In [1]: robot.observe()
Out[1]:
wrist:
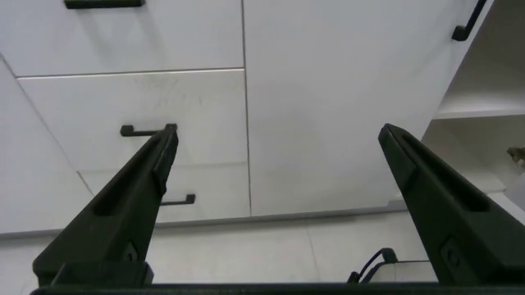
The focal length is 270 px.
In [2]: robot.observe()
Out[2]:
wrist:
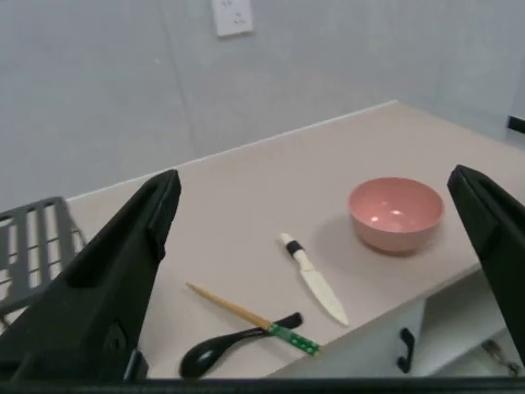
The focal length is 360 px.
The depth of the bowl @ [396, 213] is 61 cm.
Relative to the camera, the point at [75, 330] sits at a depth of 7 cm.
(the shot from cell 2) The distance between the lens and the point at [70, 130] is 79 cm.
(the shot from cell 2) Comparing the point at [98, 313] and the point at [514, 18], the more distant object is the point at [514, 18].
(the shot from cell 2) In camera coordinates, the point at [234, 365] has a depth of 44 cm.
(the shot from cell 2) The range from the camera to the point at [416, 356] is 78 cm.
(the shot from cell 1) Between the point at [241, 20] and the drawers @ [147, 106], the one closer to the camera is the point at [241, 20].
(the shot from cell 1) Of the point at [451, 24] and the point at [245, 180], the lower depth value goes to the point at [451, 24].
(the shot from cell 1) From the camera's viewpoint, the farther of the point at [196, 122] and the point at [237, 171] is the point at [237, 171].
